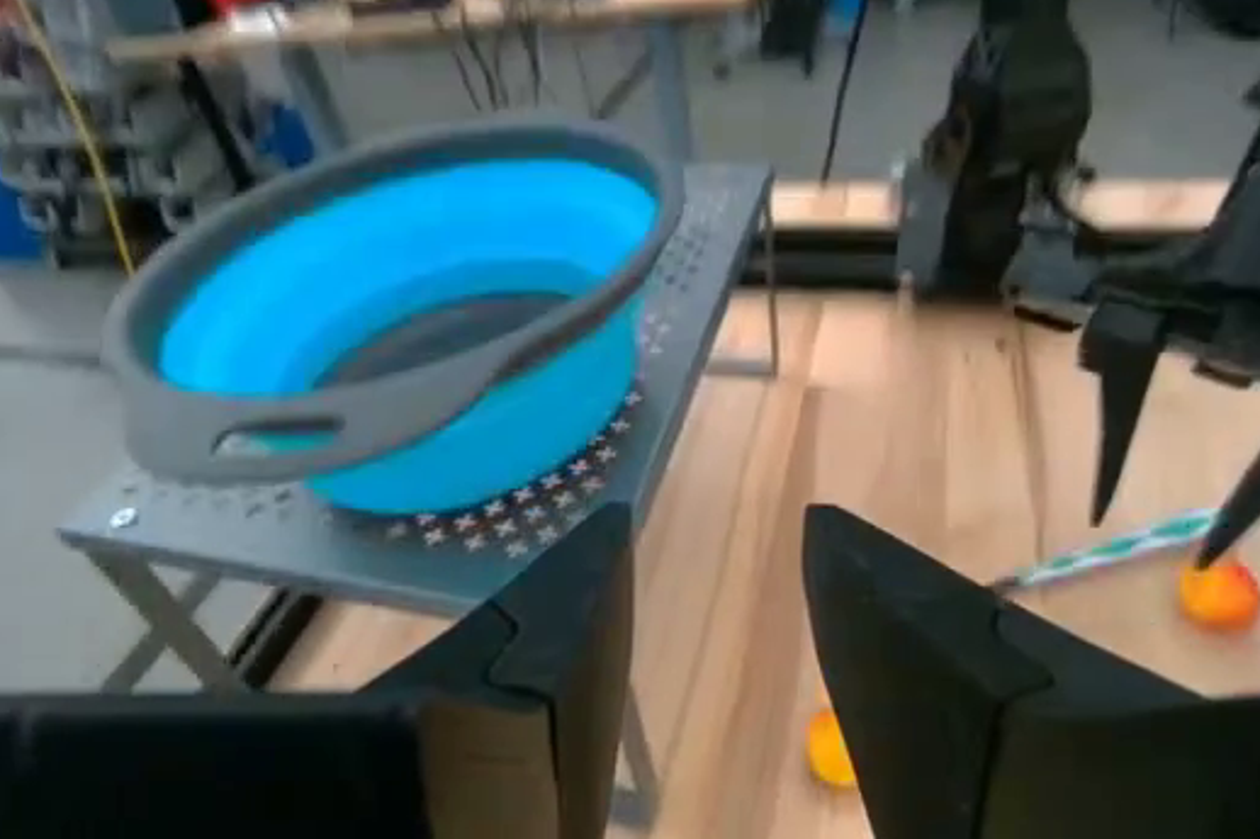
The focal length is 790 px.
width across the blue collapsible bowl = 15 cm.
the orange fruit at (1219, 592) / the blue collapsible bowl at (378, 324) distance = 40 cm.
